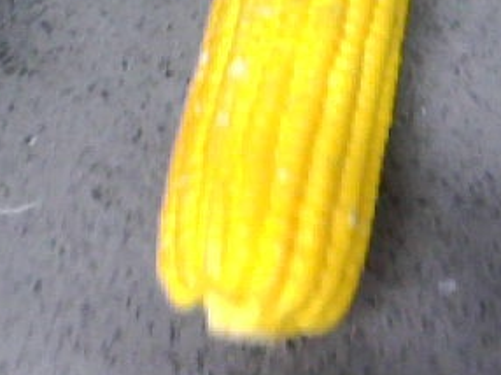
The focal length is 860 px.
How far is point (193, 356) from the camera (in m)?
0.228
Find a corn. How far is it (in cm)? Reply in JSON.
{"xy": [267, 218], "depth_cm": 19.2}
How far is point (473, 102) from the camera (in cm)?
24.6
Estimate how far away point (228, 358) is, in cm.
22.8
